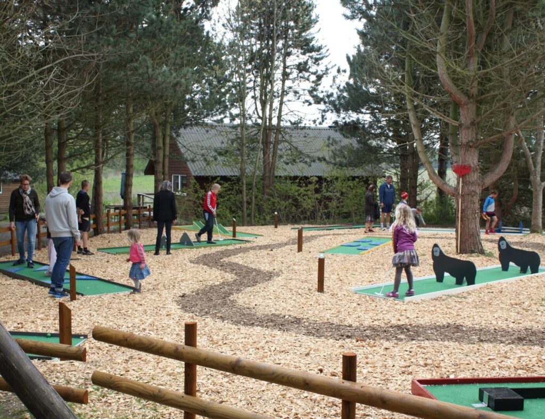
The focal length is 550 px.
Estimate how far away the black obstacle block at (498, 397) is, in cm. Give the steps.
Edges: (479, 399), (523, 399)
Real size ~ 35.1 cm
Size in the image = 523 - 479 = 44 px
Depth = focal length * real size / size in the image = 550 * 35.1 / 44 = 438.8 cm
